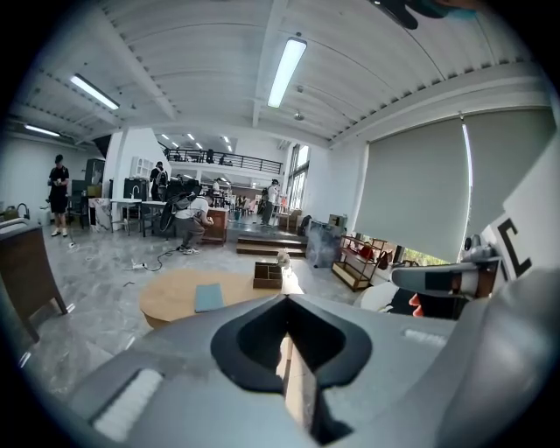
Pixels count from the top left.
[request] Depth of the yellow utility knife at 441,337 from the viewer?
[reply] I'd need a view that shows the yellow utility knife, and this one doesn't.
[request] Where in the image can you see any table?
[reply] 175,294
